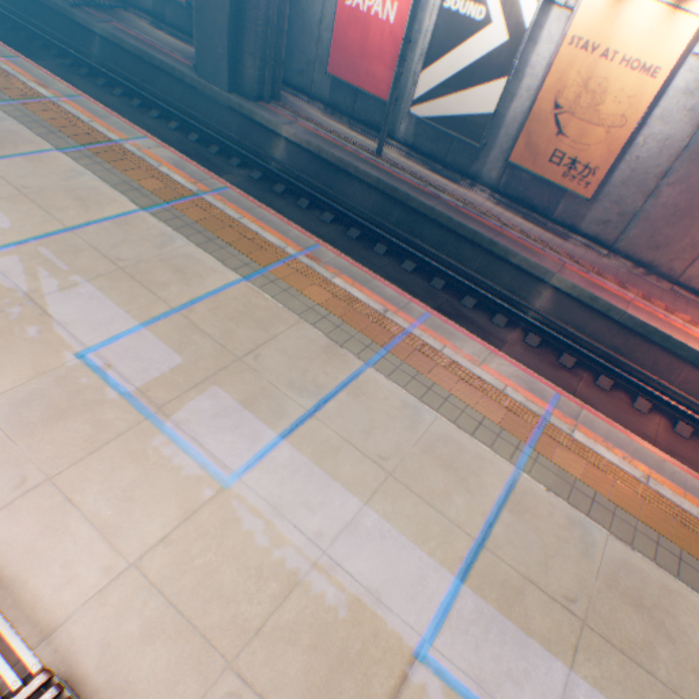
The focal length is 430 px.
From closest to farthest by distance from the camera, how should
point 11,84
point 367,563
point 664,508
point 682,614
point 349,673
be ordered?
1. point 349,673
2. point 367,563
3. point 682,614
4. point 664,508
5. point 11,84

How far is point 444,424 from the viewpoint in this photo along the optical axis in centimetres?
702

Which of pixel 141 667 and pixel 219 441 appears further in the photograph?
pixel 219 441

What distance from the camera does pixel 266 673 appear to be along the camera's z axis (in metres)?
4.11

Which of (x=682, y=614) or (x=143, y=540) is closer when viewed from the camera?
(x=143, y=540)

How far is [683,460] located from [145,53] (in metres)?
21.9

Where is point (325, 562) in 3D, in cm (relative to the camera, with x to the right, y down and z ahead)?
(-29, 256, 502)

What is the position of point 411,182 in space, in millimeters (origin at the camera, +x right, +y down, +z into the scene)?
(1998, -5227, 14151)

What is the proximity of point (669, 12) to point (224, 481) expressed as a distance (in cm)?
1341

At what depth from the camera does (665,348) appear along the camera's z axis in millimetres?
11009

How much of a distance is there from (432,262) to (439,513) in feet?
27.3

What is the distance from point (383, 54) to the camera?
14233mm

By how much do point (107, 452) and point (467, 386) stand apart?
5752 millimetres

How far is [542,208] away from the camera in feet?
45.8

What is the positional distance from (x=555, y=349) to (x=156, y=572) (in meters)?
10.5

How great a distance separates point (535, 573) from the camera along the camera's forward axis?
5.46 metres

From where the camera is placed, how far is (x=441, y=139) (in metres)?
14.9

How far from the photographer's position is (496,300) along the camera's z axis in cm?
1188

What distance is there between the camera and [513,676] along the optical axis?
4.53 metres

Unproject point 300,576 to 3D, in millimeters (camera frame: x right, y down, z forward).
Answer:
(-561, 2631, 4850)

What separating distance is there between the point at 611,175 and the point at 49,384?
14267mm

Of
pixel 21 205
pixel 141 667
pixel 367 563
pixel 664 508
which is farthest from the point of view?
pixel 21 205

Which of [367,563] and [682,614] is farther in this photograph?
[682,614]
